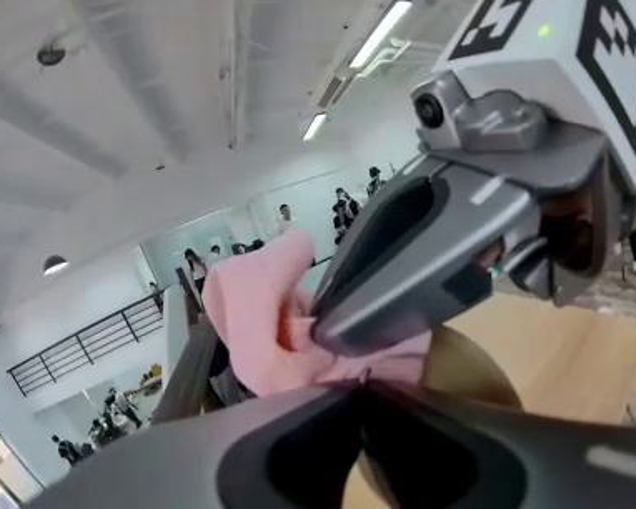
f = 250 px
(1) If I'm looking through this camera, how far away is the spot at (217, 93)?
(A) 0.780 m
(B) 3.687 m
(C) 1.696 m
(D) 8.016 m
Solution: B
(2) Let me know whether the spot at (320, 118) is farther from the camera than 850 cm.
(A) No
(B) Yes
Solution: A
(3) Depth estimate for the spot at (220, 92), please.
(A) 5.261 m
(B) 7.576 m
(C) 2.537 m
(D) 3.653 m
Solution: D
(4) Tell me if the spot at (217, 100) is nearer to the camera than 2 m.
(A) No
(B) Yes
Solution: A
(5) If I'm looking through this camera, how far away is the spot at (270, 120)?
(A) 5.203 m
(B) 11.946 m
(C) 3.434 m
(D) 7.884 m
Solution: A
